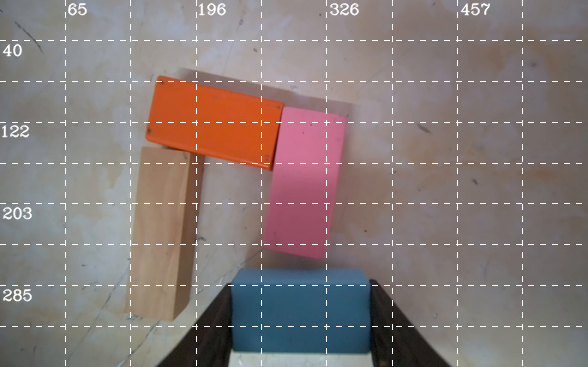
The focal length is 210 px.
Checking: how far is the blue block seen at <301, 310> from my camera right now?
3.2in
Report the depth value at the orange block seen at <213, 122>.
3.7in
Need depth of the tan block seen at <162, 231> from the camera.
3.8in
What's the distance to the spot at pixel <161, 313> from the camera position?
3.8in
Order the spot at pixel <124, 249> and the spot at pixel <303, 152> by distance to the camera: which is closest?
the spot at pixel <303, 152>
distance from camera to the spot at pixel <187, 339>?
2.6in
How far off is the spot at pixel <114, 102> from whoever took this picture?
4.4in
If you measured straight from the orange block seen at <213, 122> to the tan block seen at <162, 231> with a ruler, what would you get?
2.1in
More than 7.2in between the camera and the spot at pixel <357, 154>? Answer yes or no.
no
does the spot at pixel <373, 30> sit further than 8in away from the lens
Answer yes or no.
no
